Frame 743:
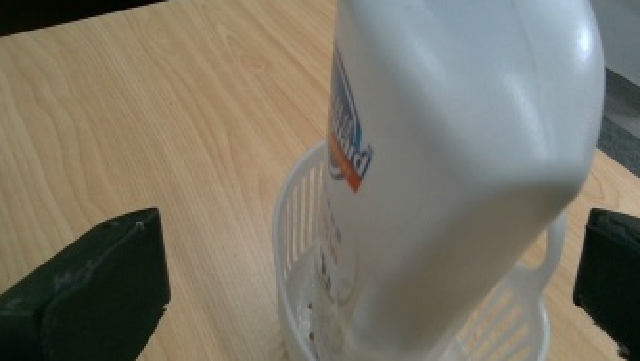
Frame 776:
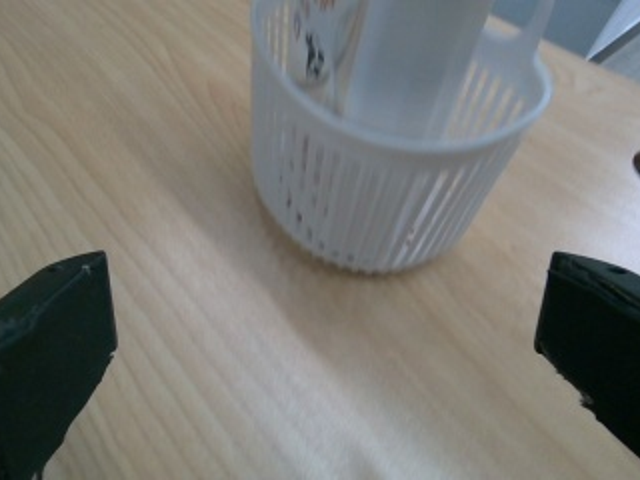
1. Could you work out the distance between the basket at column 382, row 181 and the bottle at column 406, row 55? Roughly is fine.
44 millimeters
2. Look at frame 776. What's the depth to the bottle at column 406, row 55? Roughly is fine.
153 millimeters
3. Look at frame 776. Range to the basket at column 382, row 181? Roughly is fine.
166 millimeters
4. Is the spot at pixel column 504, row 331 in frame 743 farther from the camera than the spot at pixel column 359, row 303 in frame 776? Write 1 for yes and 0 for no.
0
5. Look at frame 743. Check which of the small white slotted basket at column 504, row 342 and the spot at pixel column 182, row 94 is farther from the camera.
The spot at pixel column 182, row 94
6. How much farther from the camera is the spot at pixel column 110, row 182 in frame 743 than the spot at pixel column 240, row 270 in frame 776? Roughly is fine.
98 millimeters
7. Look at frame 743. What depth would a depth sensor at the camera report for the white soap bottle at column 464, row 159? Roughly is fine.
72 millimeters
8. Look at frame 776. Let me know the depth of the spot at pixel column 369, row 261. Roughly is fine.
207 millimeters
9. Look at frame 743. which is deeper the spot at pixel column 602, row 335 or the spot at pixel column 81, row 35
The spot at pixel column 81, row 35
